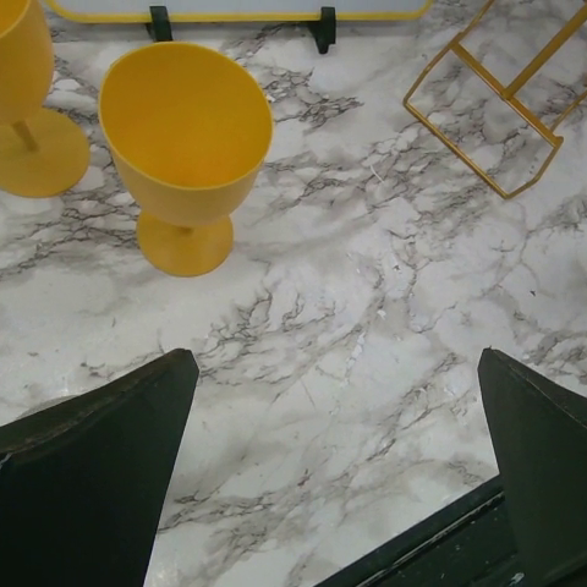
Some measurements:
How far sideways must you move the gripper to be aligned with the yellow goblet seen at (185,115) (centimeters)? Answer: Left by 9.7 cm.
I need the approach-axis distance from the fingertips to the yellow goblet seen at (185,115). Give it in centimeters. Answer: About 18.6 cm.
